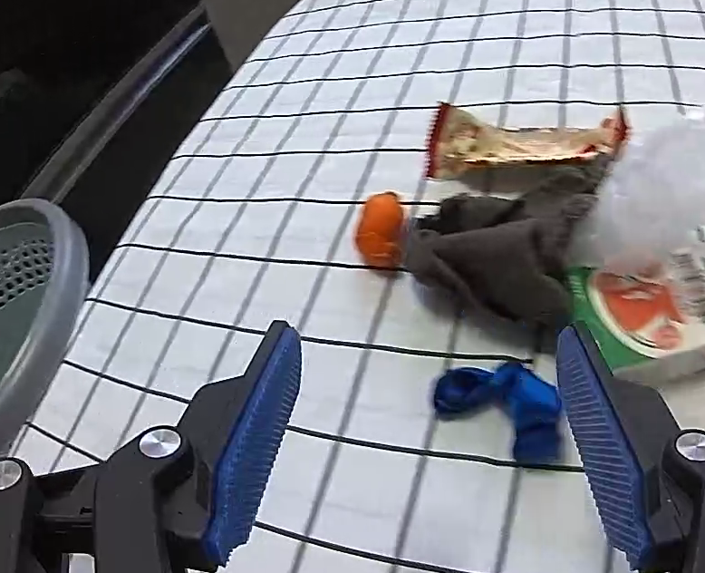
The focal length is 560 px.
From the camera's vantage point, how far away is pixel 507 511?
0.193 m

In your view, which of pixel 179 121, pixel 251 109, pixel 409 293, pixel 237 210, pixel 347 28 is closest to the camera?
pixel 409 293

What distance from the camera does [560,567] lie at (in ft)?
0.566

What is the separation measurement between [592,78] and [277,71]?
272mm

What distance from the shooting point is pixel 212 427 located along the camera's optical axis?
0.298 feet

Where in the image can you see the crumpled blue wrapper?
(503, 397)

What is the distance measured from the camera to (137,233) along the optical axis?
1.223ft

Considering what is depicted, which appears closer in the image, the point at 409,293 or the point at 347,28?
the point at 409,293

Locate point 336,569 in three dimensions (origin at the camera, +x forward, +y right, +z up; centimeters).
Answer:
(19.9, -0.9, -11.1)

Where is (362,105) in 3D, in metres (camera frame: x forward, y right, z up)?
(0.393, 0.005, 0.131)

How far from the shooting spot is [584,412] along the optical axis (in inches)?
3.87

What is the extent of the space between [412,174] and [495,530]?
8.30 inches

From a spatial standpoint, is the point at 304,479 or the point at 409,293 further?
the point at 409,293

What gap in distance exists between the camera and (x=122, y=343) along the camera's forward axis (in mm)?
313

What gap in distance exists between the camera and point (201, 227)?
35.6cm

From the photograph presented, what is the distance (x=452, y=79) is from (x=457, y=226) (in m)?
0.183

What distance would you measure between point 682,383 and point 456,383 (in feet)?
0.310

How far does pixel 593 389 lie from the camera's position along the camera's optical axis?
9.4 cm
